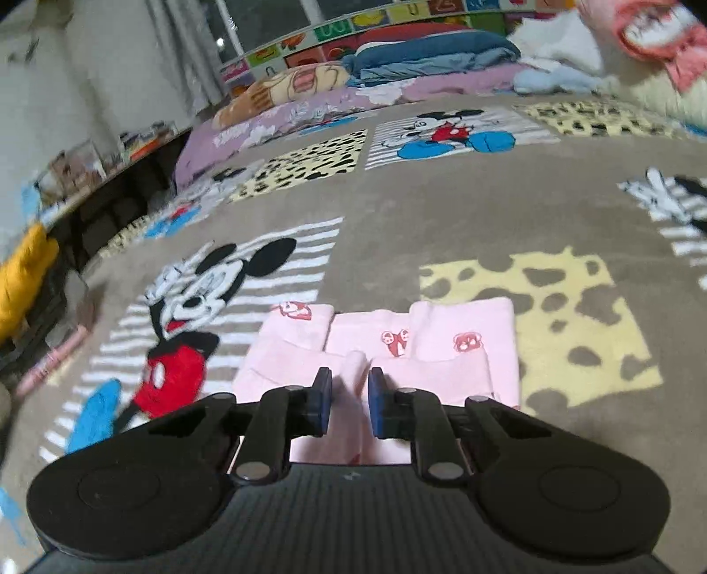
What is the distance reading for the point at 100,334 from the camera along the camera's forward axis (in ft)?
1.151

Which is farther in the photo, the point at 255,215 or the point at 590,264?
the point at 255,215

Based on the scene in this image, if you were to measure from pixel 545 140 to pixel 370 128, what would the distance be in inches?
16.85

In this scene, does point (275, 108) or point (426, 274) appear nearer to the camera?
point (426, 274)

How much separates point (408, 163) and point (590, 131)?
1.024 ft

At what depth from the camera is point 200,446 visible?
59 mm

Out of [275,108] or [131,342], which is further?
[275,108]

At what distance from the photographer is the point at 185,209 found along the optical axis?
2.217 ft

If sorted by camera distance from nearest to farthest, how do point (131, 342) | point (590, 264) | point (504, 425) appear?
point (504, 425) < point (590, 264) < point (131, 342)

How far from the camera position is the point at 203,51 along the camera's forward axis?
45.90 inches

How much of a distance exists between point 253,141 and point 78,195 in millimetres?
729

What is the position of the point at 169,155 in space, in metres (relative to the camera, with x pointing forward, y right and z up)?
(1.598, -1.061, 0.832)

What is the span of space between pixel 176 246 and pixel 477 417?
1.788 ft

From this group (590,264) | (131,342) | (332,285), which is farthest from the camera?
(131,342)

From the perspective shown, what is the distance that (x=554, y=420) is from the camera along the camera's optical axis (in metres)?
0.127

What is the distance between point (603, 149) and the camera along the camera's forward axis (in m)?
0.311

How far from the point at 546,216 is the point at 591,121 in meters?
0.377

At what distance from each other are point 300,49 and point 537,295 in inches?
61.28

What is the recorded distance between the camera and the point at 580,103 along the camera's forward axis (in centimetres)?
50.2

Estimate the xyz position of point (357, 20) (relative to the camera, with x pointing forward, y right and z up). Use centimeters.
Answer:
(106.5, 3.1, 121.5)

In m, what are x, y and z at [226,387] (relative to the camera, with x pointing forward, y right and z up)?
(0.206, -0.084, -0.061)

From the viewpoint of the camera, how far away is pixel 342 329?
212 mm

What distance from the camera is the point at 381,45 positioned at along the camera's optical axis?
0.876 m
